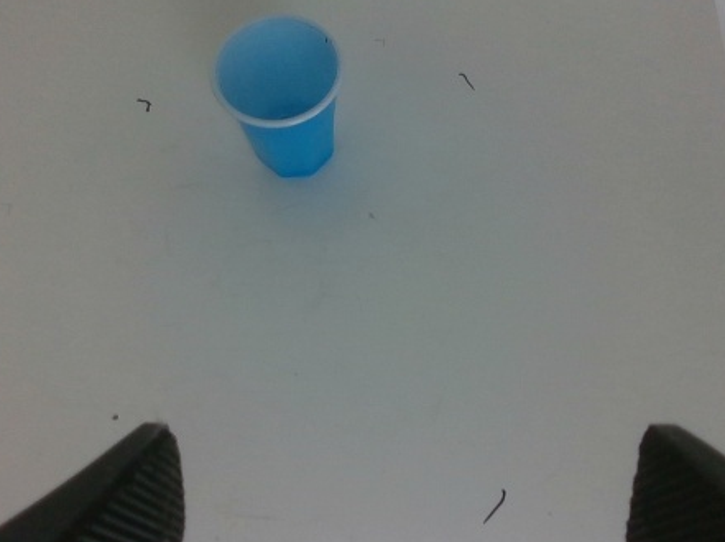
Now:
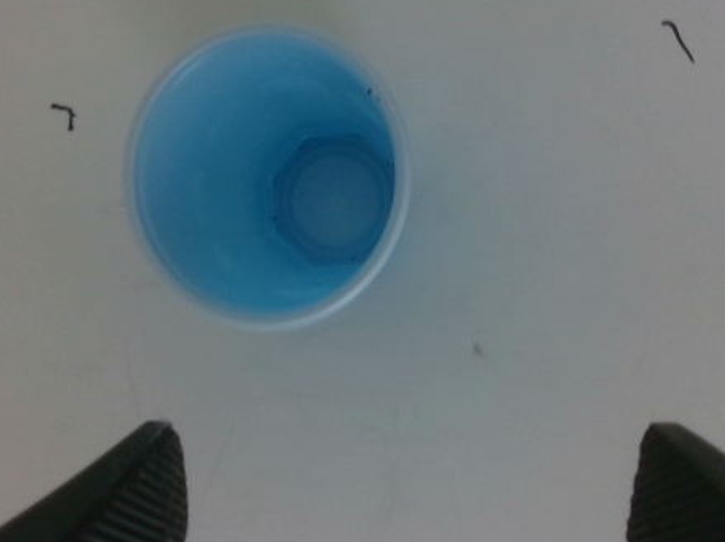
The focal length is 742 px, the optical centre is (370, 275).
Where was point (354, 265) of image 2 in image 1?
[312, 187]
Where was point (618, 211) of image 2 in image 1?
[457, 164]
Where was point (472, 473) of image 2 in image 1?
[376, 298]
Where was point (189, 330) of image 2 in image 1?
[209, 221]
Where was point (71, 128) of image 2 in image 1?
[148, 111]
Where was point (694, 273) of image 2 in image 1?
[496, 194]
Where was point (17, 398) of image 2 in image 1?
[87, 259]
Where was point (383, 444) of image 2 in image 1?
[324, 283]
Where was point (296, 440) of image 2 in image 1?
[270, 282]
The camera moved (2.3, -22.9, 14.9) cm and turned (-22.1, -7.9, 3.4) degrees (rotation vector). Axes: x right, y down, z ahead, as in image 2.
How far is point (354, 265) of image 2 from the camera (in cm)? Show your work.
In image 1: (312, 187)
Lens distortion: small
Corrected for the turn = (312, 187) rotated by (22.1, 7.9, -3.4) degrees = (400, -133)
Parallax in y = -133 - 265 = -398 px
Pixels from centre = -133 - 275 = -408 px
Depth = (focal length * move down - pixels from centre * move ahead) / parallax = (742 * (-22.9) - (-408) * 14.9) / (-398) = (-16991.8 - (-6079.2)) / (-398) = -10912.6 / (-398) = 27.4 cm
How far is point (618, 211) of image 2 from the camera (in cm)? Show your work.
In image 1: (457, 164)
Lens distortion: small
Corrected for the turn = (457, 164) rotated by (22.1, 7.9, -3.4) degrees = (569, -183)
Parallax in y = -183 - 211 = -394 px
Pixels from centre = -183 - 275 = -458 px
Depth = (focal length * move down - pixels from centre * move ahead) / parallax = (742 * (-22.9) - (-458) * 14.9) / (-394) = (-16991.8 - (-6824.2)) / (-394) = -10167.6 / (-394) = 25.8 cm
